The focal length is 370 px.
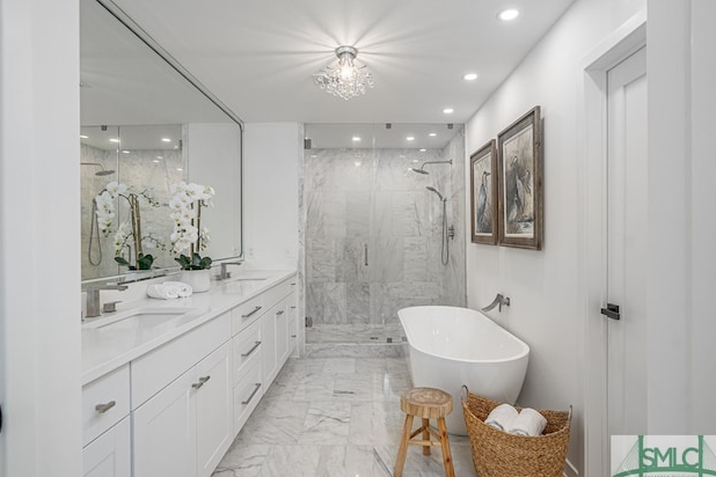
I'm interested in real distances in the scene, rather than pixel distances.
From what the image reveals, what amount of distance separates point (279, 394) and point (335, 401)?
485 millimetres

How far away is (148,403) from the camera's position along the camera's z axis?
1.29m

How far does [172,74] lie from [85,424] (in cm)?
231

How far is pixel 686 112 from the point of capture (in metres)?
0.39

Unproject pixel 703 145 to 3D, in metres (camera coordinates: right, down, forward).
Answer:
(0.35, -0.09, 0.37)

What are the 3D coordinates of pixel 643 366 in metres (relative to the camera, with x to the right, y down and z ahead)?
(1.20, 0.54, 1.54)

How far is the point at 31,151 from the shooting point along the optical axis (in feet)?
2.11

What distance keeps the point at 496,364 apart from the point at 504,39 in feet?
6.31

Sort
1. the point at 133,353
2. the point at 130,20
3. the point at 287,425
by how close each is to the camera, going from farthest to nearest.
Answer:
the point at 287,425
the point at 130,20
the point at 133,353

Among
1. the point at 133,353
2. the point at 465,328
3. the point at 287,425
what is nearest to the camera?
the point at 133,353

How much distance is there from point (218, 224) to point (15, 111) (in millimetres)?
2868

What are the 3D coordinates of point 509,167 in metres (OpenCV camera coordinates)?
(1.09, -0.52, 2.66)

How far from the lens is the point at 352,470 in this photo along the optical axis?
6.63ft

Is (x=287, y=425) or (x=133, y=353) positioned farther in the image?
(x=287, y=425)

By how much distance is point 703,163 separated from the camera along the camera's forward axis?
0.37m

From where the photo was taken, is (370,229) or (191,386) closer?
(191,386)

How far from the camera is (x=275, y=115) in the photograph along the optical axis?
12.1 ft

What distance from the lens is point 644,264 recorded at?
1.52m

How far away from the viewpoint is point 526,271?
8.08ft

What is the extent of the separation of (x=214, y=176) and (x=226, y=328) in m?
1.76

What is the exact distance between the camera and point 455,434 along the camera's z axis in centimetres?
239

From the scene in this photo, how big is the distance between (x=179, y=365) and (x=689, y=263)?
5.23 ft

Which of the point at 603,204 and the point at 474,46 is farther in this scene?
the point at 474,46
